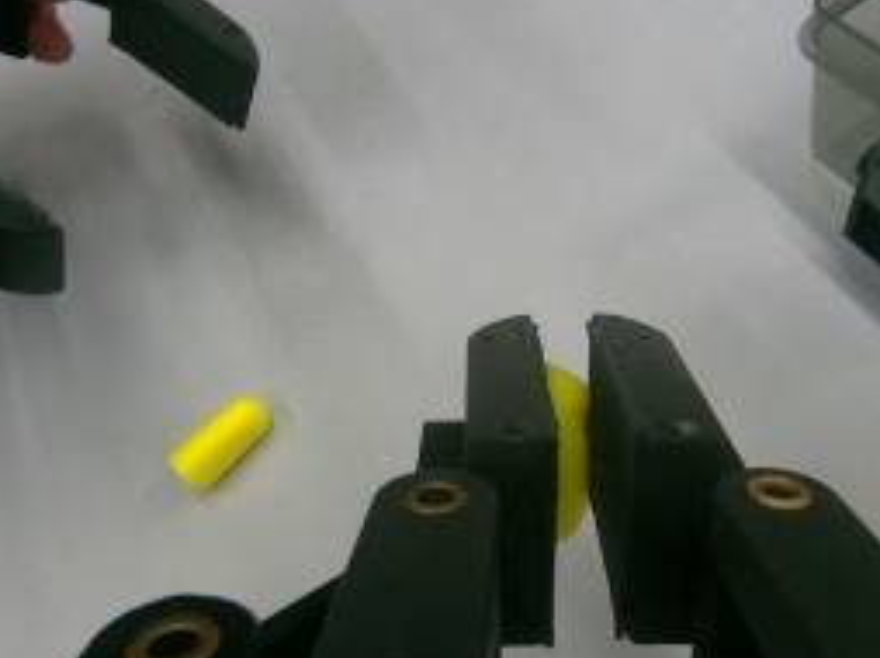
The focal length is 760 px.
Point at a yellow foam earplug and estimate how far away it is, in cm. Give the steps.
Pixel: (209, 451)
Opposite edges: (183, 477), (259, 402)
Size in the image = √((259 − 183)² + (477 − 402)²) = 107 px
Actual size ≈ 2.4 cm
Depth = focal length × actual size / size in the image = 760 × 2.4 / 107 = 17.0 cm
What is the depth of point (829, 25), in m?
0.134
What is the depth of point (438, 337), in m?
0.182
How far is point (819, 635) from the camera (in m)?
0.053
